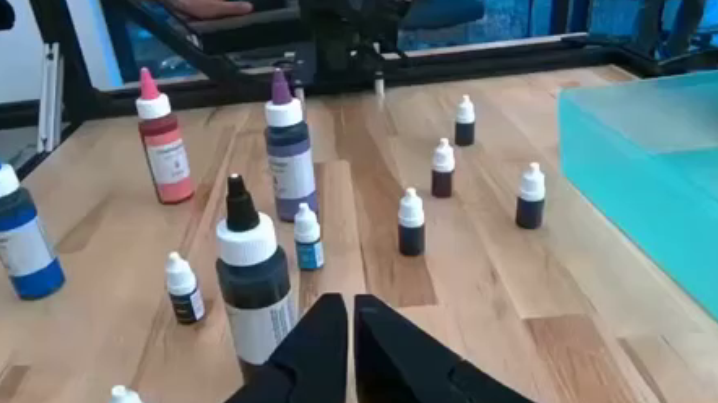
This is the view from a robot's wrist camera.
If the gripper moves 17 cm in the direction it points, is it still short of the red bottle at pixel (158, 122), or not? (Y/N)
Y
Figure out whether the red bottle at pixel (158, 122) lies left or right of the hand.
left
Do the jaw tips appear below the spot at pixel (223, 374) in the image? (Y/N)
N
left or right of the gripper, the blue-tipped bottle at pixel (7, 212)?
left
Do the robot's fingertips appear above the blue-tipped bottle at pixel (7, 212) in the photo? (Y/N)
N
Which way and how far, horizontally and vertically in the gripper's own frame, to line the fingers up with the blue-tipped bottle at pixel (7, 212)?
20.5 cm to the left and 5.9 cm down
